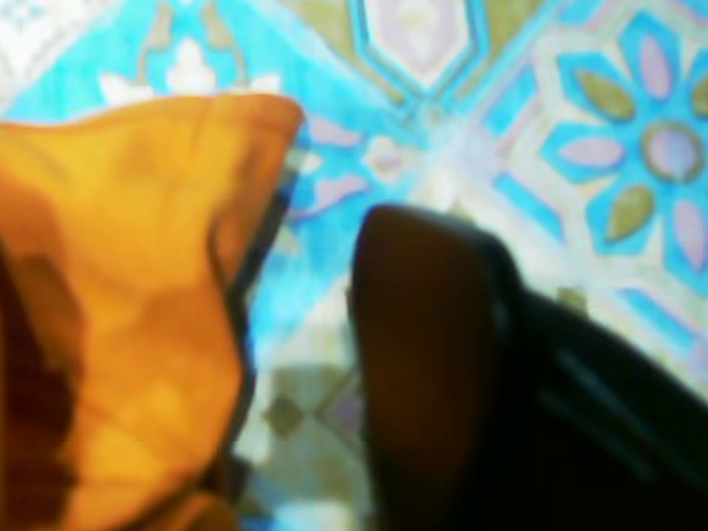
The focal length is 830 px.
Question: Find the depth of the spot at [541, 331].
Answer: 8.5 centimeters

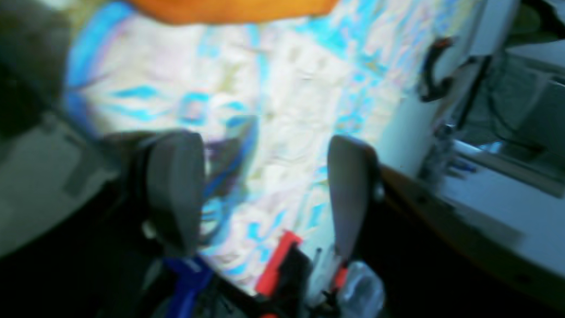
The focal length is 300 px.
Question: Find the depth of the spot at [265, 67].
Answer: 14.4 centimeters

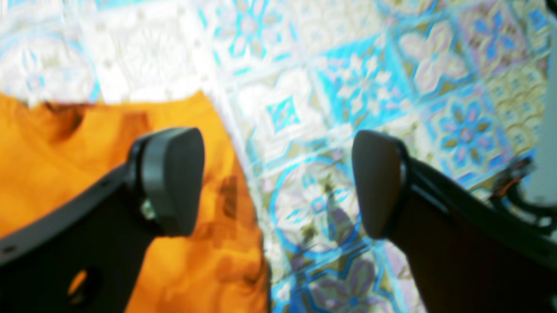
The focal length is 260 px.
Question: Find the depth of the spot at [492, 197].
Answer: 28.1 centimeters

